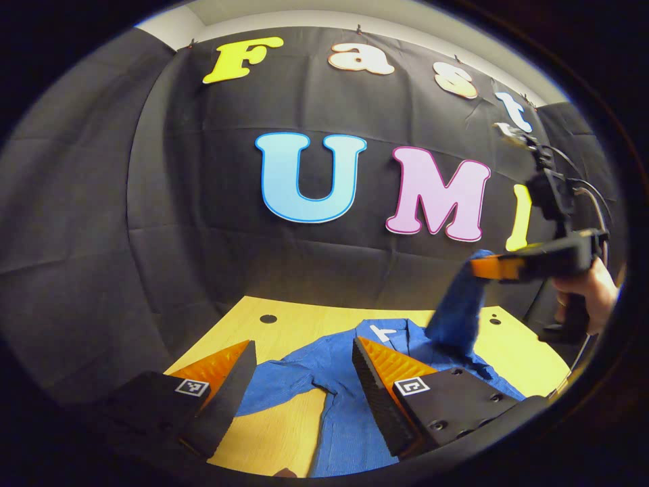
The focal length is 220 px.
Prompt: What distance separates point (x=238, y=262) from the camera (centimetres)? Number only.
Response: 65.8

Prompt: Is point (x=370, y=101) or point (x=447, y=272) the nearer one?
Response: point (x=370, y=101)

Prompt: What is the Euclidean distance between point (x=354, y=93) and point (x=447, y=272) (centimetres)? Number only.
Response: 73.7

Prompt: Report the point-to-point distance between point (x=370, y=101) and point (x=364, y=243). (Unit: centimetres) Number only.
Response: 52.4

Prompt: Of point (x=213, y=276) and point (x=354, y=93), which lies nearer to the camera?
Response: point (x=354, y=93)

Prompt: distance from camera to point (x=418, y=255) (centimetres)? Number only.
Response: 67.2

